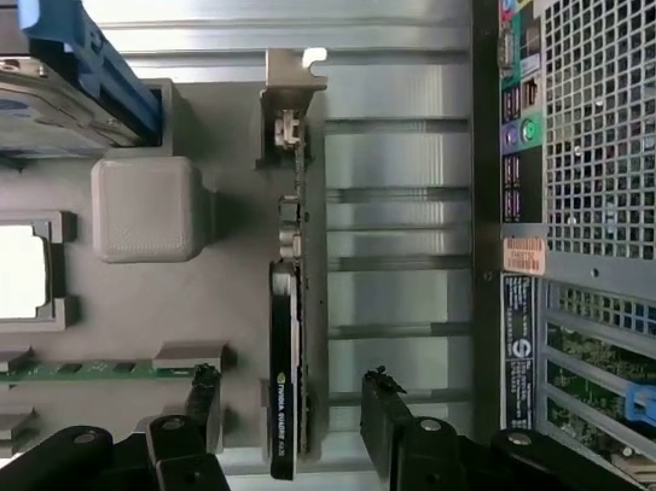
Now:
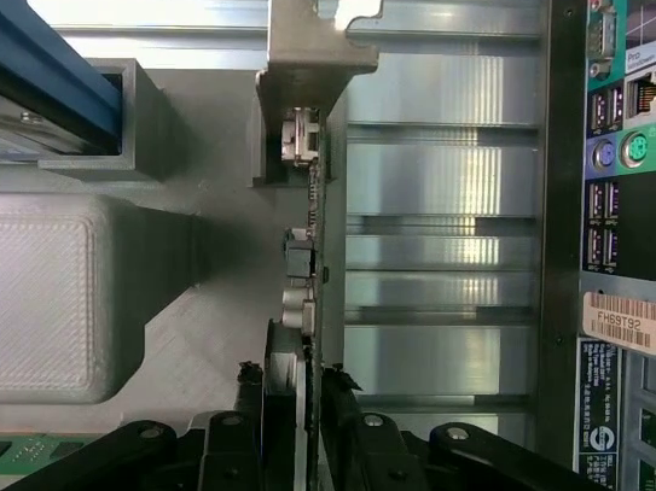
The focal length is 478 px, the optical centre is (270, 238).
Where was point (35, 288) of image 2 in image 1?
[158, 202]
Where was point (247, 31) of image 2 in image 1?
[247, 52]
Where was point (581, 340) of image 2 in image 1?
[504, 275]
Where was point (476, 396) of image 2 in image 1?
[431, 324]
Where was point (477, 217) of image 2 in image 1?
[427, 187]
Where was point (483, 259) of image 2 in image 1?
[432, 219]
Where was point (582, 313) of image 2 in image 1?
[503, 254]
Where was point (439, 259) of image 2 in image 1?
[398, 220]
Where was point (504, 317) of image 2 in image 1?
[448, 263]
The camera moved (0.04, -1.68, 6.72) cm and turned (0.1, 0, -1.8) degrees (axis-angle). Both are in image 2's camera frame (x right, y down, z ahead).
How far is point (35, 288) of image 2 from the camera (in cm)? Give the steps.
Match in image 1: (158, 202)
Lens distortion: small
With the camera's turn undone = (158, 202) rotated by (-0.1, 0, 1.8) degrees = (159, 199)
Shift in x = 159 - 35 = 124 px
Pixels from centre = 159 - 270 = -111 px
Depth = (focal length * move right - pixels from centre * move ahead) / shift = (478 * 0.04 - (-111) * 6.72) / 124 = (19.12 - (-745.92)) / 124 = 765.04 / 124 = 6.2 cm
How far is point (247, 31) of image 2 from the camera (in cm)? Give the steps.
Match in image 1: (247, 52)
Lens distortion: small
With the camera's turn undone = (247, 52) rotated by (-0.1, 0, 1.8) degrees = (253, 52)
Shift in y = 52 - 31 = 21 px
Pixels from centre = 52 - 238 = -186 px
Depth = (focal length * move down - pixels from centre * move ahead) / shift = (478 * (-1.68) - (-186) * 6.72) / 21 = (-803.04 - (-1249.92)) / 21 = 446.88 / 21 = 21.3 cm
